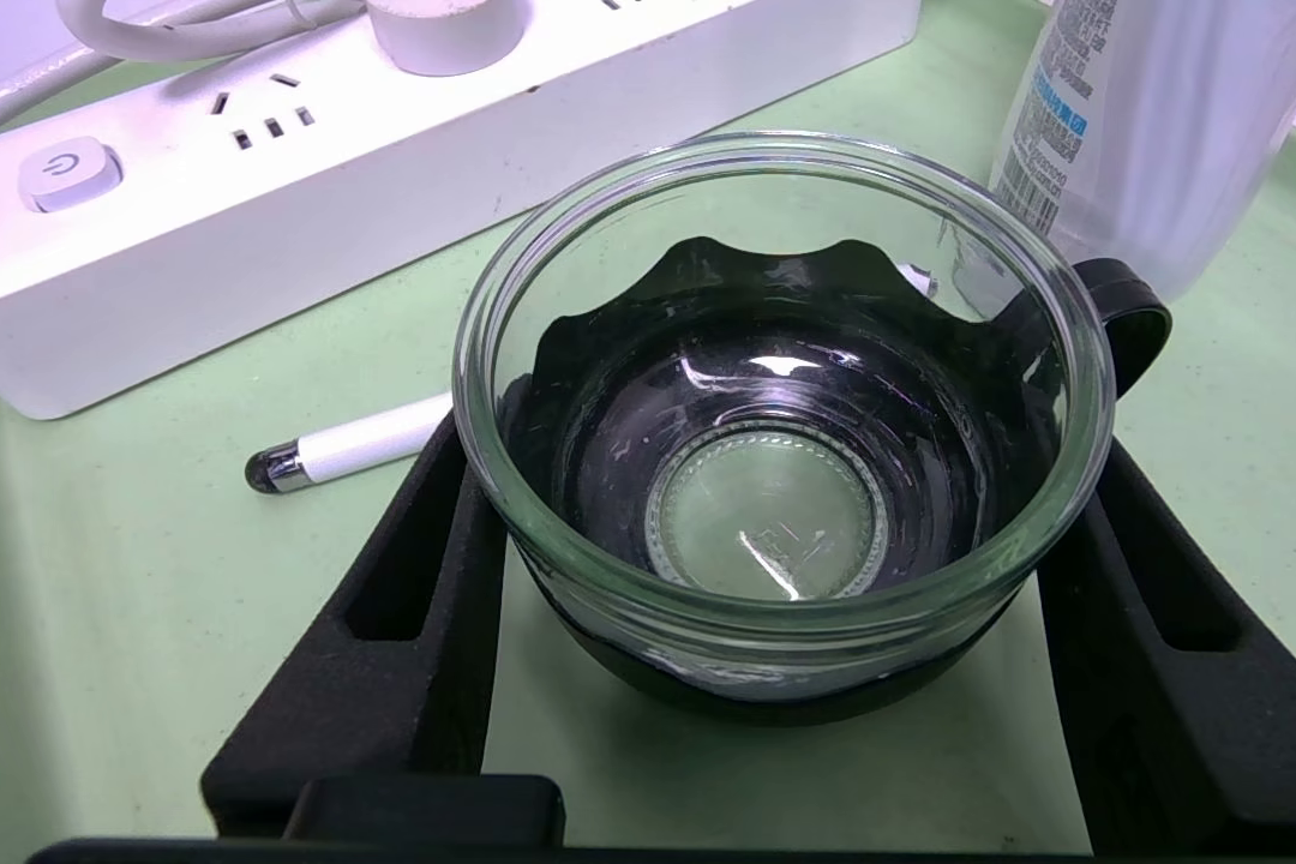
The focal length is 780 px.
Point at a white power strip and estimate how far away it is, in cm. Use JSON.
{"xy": [309, 163], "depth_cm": 14.8}
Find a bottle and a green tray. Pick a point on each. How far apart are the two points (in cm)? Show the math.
Bottle: pixel (1168, 79), depth ≈ 11.9 cm
Green tray: pixel (127, 583), depth ≈ 13.3 cm
Offset in the image plane ≈ 18.8 cm
Depth offset = 13.3 - 11.9 = 1.4 cm
Straight-line distance = sqrt(offset in the image plane^2 + depth offset^2) = sqrt(18.8^2 + 1.4^2) = 18.9 cm
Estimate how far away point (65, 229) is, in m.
0.14
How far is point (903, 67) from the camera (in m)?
0.22
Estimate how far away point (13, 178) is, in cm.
14.6
